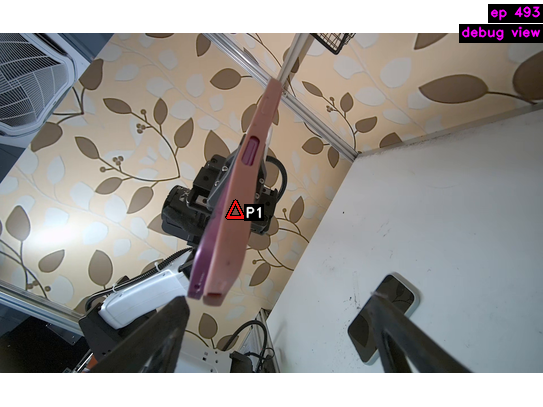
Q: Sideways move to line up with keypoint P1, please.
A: left 1.7 centimeters
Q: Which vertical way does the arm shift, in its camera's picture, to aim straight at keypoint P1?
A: up
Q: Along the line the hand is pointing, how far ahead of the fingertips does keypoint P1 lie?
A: 0.6 centimeters
